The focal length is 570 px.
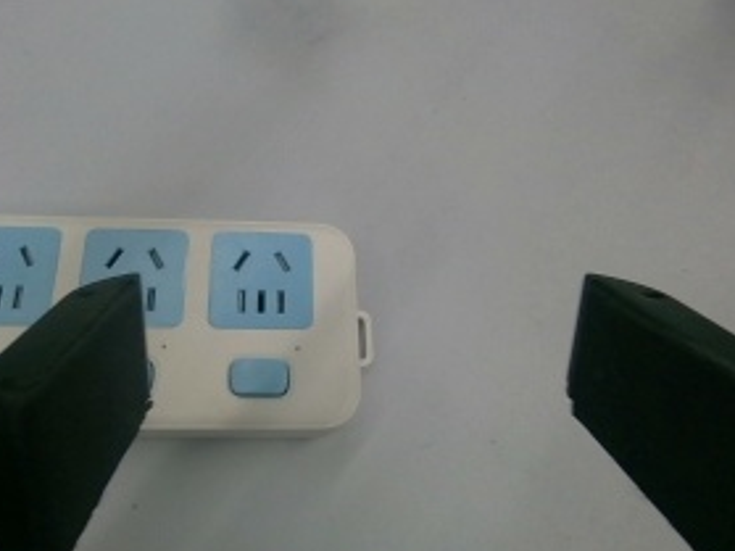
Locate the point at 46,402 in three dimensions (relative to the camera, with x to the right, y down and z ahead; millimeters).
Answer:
(-39, 15, 66)

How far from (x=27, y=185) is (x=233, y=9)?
125mm

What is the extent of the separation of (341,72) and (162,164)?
93 millimetres

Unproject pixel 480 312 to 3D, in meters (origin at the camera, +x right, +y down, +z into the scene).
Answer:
(0.044, 0.015, 0.234)

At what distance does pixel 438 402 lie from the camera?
8.59 inches

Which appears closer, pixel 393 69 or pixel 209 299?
pixel 209 299

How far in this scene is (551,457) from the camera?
0.219 meters

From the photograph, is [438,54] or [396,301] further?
[438,54]

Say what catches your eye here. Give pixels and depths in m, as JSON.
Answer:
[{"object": "power strip", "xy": [196, 341], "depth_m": 0.178}]

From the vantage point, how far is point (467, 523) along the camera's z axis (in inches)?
8.09

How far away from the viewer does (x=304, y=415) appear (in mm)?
178

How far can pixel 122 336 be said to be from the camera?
3.40 inches

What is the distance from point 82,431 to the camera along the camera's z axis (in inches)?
2.93

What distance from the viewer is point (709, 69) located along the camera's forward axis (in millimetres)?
301

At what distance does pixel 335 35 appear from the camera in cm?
26.8

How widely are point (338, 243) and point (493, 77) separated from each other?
0.132 meters

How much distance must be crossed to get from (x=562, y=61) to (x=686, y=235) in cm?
10.0

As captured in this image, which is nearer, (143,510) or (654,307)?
(654,307)
